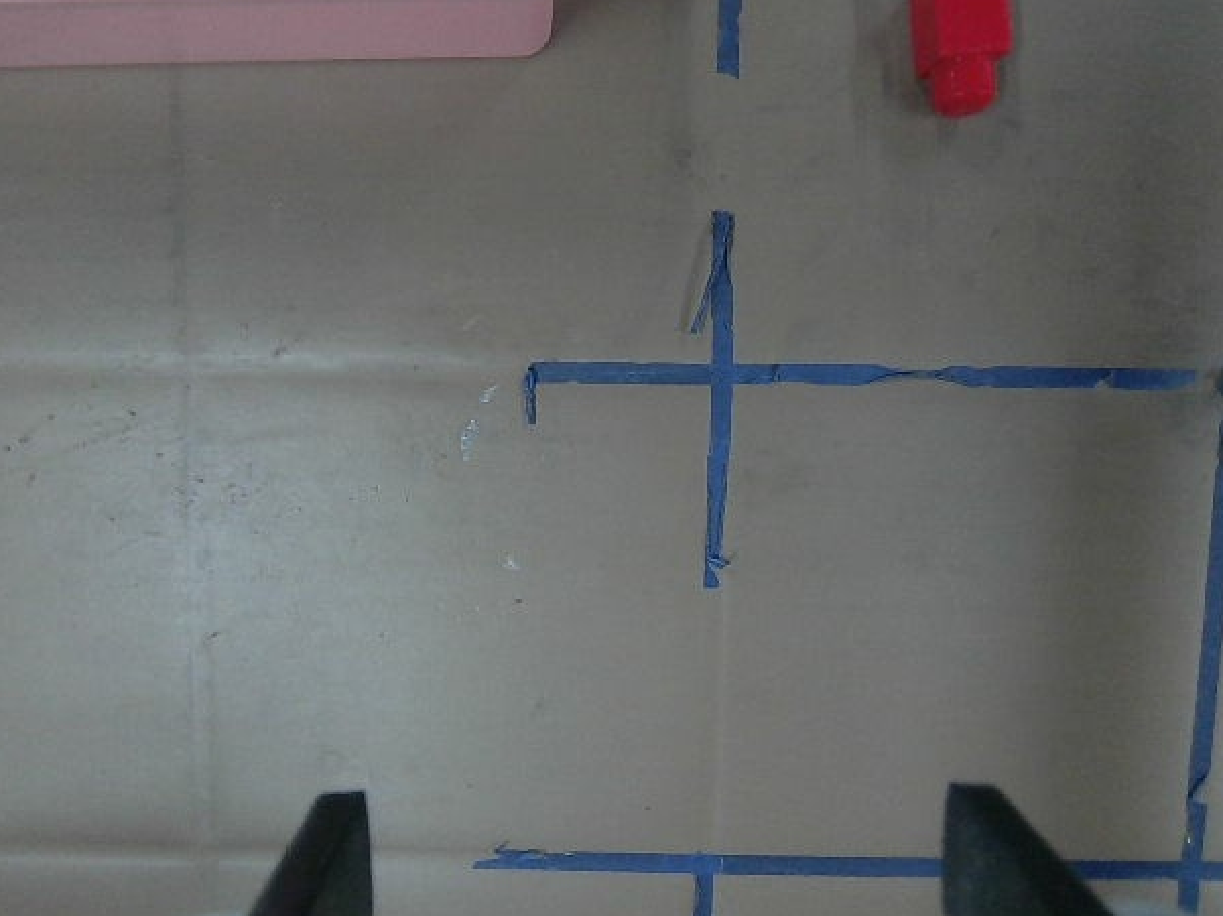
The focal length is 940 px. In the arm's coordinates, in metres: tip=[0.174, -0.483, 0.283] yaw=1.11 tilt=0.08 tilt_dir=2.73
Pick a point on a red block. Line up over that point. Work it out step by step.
Red block: pixel (957, 17)
Spot straight below the gripper: (614, 575)
Offset right in the image ≈ 0.145 m
Offset up in the image ≈ 0.237 m
Image right, in the arm's axes = (cos(yaw), sin(yaw)) = (cos(1.11), sin(1.11)) = (0.445, 0.896)
Image up, in the arm's axes = (-sin(yaw), cos(yaw)) = (-0.896, 0.445)
Move = offset right × image right + offset up × image up = 0.145 × (0.445, 0.896) + 0.237 × (-0.896, 0.445) = (-0.148, 0.235) m
Target = tip + move = (0.174, -0.483) + (-0.148, 0.235) = (0.026, -0.248) m
Length of the move = √((-0.148)² + 0.235²) = 0.278 m
Already lined up (within 0.02 m)? 0.278 ≥ 0.02, so no
